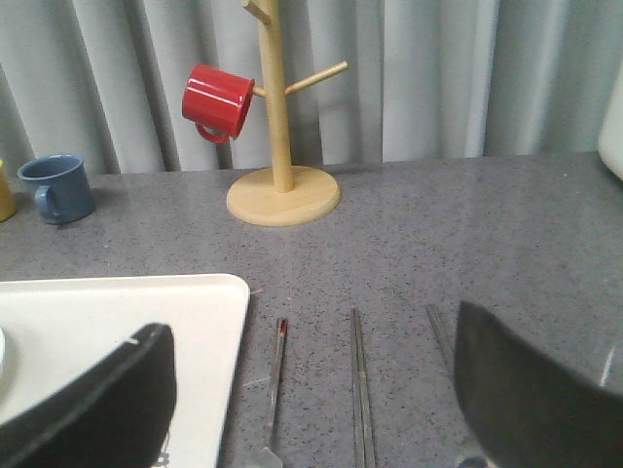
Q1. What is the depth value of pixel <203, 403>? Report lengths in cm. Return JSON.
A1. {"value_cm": 35.7}

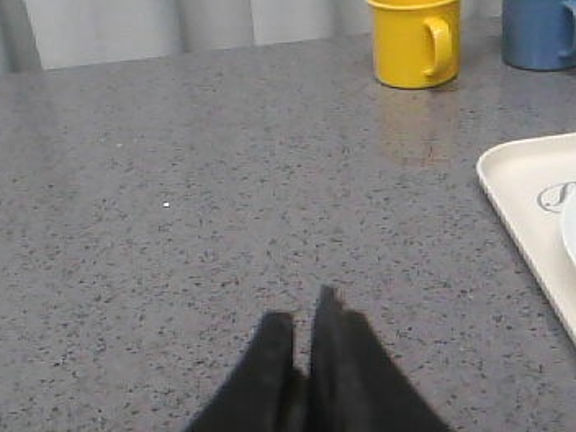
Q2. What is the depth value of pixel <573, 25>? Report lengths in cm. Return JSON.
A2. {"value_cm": 58.9}

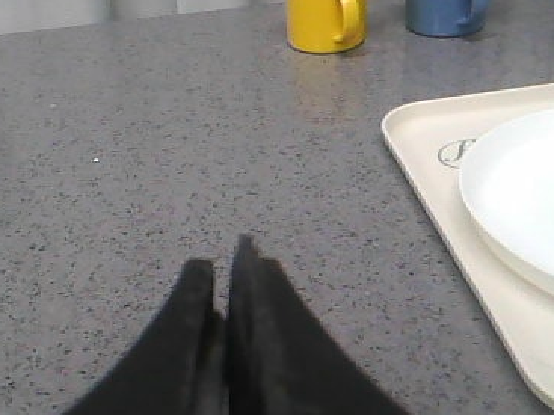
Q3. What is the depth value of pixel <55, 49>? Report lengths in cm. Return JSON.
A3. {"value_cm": 67.3}

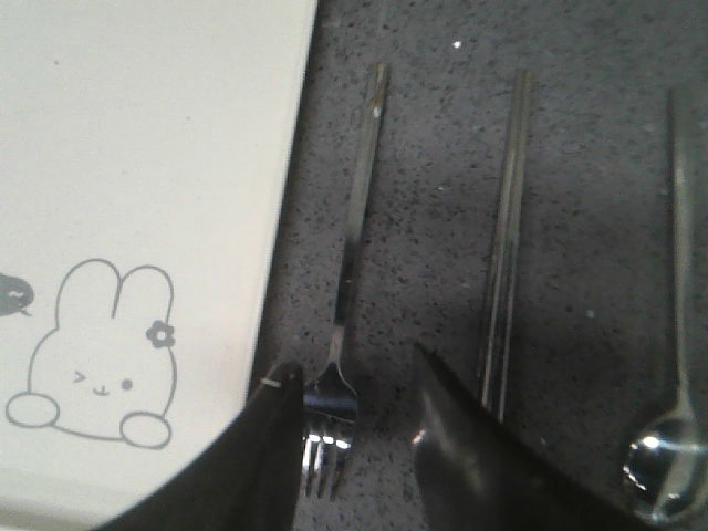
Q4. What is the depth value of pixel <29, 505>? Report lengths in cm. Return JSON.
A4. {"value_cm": 21.5}

